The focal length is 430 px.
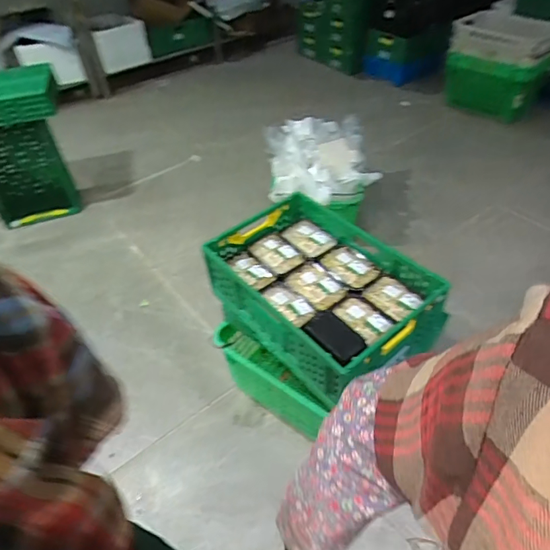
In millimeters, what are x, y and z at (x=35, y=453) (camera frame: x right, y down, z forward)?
(-109, 81, 198)

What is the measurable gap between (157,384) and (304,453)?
599mm

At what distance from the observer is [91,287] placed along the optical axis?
200.9 cm

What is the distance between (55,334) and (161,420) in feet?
4.600

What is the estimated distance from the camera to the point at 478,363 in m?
0.230

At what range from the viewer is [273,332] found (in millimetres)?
1216

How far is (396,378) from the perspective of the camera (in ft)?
1.244

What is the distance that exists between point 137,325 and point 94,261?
1.712 ft

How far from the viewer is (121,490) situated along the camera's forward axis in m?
1.396

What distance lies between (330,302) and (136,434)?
2.769 feet

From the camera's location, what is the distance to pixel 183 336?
1.801 metres

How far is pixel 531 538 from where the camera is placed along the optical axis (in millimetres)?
190

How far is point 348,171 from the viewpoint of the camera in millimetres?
2101

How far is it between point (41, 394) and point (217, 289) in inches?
45.09

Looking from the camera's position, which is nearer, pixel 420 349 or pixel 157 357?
pixel 420 349

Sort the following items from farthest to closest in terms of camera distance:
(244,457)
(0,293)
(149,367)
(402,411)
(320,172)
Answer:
(320,172)
(149,367)
(244,457)
(402,411)
(0,293)

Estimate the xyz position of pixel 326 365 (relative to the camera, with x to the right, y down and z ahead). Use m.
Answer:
(0.121, 0.213, 1.023)

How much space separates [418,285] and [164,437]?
100.0cm

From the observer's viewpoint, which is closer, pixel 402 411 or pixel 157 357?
pixel 402 411

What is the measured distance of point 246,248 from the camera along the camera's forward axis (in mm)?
1412

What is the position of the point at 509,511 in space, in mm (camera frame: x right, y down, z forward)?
(108, 109, 200)

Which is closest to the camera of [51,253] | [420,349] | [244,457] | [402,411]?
[402,411]
